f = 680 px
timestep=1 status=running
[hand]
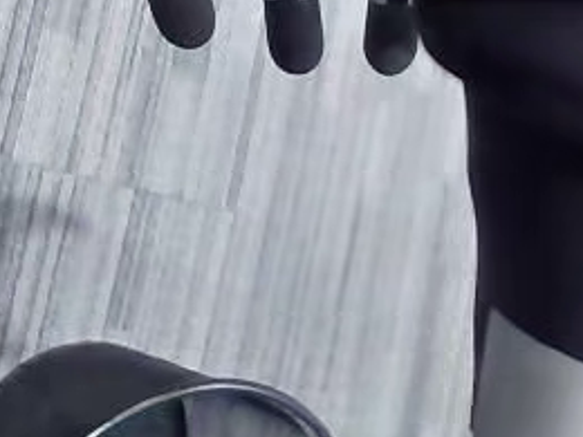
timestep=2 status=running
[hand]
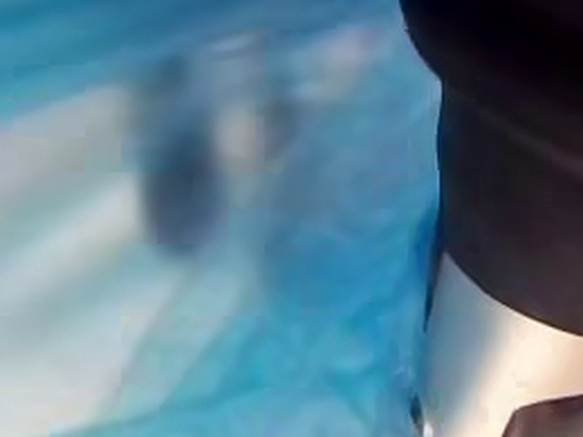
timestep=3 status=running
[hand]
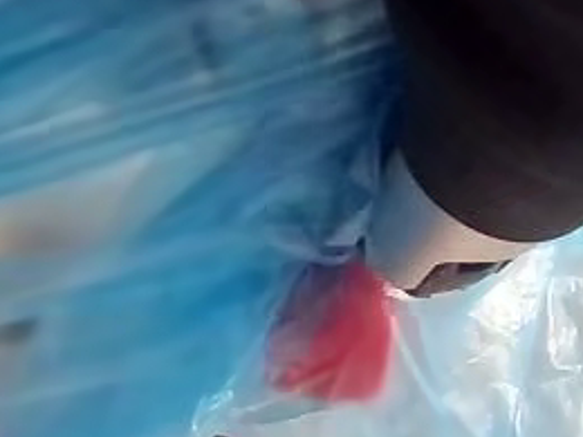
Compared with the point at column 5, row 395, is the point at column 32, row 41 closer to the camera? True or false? true
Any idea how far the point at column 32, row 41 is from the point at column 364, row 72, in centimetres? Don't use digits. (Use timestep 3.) four centimetres
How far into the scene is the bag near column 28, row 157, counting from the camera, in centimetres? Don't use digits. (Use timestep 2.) sixteen centimetres
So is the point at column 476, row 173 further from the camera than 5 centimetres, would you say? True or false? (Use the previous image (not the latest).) true
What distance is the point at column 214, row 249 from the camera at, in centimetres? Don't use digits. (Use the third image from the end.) sixty-five centimetres
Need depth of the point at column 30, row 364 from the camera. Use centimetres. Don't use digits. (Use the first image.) fifty-nine centimetres
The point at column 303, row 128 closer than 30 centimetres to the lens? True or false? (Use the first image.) false
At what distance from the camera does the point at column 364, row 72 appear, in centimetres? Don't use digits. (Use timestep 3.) nine centimetres
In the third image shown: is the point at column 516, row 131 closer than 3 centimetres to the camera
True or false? false
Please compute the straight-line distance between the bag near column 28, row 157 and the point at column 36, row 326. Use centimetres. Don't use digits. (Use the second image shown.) four centimetres
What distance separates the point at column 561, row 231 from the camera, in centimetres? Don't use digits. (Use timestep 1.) six centimetres
